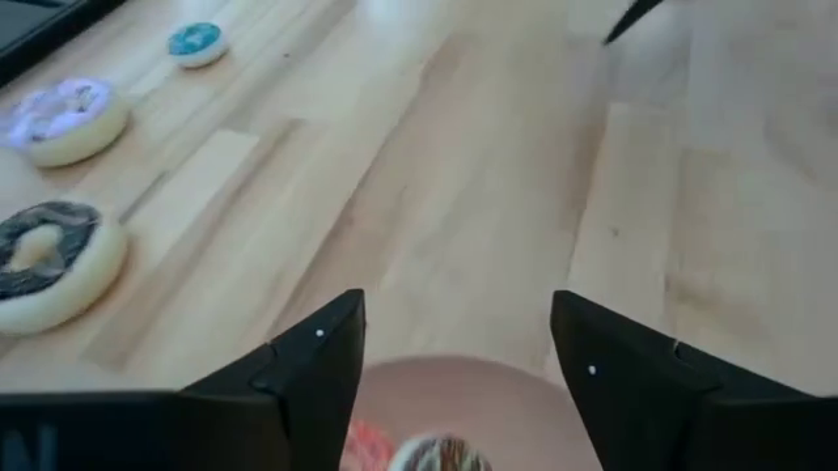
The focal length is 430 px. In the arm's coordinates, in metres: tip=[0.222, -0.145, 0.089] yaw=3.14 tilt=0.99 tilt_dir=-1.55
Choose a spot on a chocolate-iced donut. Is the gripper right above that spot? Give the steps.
Chocolate-iced donut: at (62, 241)
Going straight down, the gripper lands at: (453, 414)
Gap right in the image ≈ -0.217 m
Gap up in the image ≈ 0.092 m
Image right, in the arm's axes = (cos(yaw), sin(yaw)) = (cos(3.14), sin(3.14)) = (-1.000, 0.002)
Image up, in the arm's axes = (-sin(yaw), cos(yaw)) = (-0.002, -1.000)
Move = gap right · image right + gap up · image up = -0.217 · (-1.000, 0.002) + 0.092 · (-0.002, -1.000) = (0.217, -0.092) m
Target = tip + move = (0.222, -0.145) + (0.217, -0.092) = (0.439, -0.237) m
Length of the move = √(0.217² + (-0.092)²) = 0.236 m
Lined up (within 0.02 m)? 0.236 ≥ 0.02, so no
